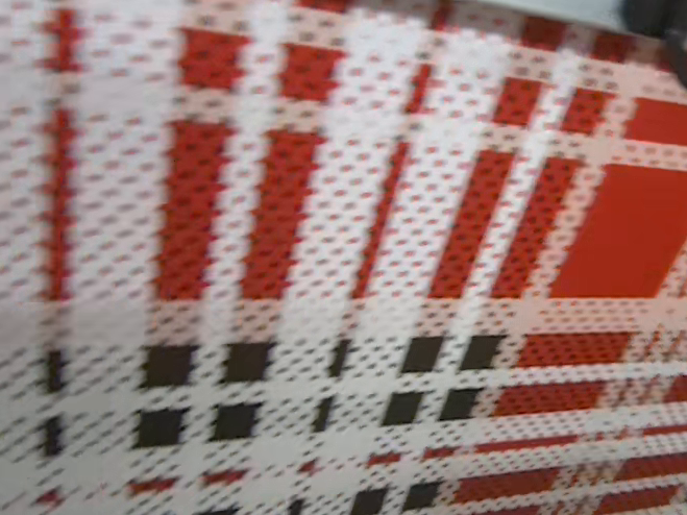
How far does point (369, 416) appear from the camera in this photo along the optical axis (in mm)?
344

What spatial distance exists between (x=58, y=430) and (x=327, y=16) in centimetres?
18.7

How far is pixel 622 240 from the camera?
0.31 metres

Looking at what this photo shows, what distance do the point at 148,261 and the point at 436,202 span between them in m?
0.11

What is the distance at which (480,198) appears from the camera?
27.8 cm

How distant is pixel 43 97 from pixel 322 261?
0.367 ft

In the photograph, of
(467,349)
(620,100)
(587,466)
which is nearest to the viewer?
(620,100)

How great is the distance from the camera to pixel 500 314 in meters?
0.32

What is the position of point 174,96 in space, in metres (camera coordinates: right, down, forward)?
(-0.051, -0.048, 0.223)

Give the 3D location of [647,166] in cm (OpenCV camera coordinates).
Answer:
(13.2, -3.7, 28.8)

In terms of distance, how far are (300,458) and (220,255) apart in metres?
0.12

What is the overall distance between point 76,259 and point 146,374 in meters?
0.06

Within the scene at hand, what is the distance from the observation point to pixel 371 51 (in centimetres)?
22.8

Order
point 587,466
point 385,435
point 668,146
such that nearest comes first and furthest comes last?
point 668,146
point 385,435
point 587,466

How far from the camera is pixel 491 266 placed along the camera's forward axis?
0.995 ft

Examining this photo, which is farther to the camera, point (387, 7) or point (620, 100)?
point (620, 100)

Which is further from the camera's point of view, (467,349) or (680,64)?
(467,349)

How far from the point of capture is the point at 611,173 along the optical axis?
28.7cm

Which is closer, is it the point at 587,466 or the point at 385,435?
the point at 385,435

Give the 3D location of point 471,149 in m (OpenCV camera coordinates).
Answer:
(0.050, -0.039, 0.262)

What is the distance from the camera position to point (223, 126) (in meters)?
0.23

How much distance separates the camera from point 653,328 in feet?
1.18

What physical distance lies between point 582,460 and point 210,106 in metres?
0.31
